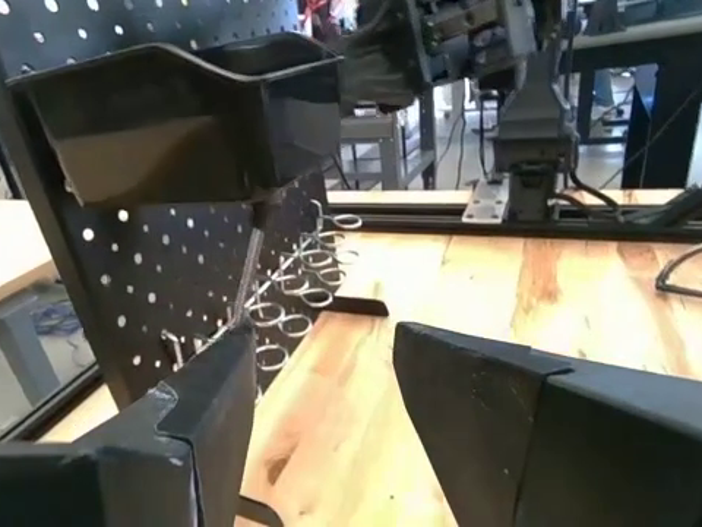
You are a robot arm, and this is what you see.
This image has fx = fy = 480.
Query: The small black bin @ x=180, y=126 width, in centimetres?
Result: It's about 5.1 cm across.
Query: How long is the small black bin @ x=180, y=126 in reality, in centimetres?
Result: Maybe 11.5 cm.
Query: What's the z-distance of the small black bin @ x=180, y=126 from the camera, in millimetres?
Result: Somewhere near 153 mm.
